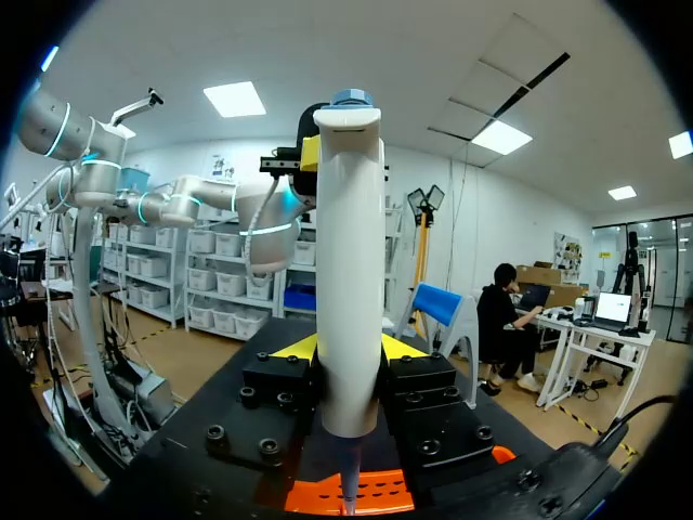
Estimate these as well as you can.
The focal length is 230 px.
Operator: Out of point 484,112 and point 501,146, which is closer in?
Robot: Point 484,112.
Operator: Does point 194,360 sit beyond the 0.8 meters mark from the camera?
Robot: Yep.
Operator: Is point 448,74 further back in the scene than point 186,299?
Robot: Nope.
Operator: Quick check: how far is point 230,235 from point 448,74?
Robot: Around 2.60 meters.
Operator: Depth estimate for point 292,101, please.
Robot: Around 1.99 meters.
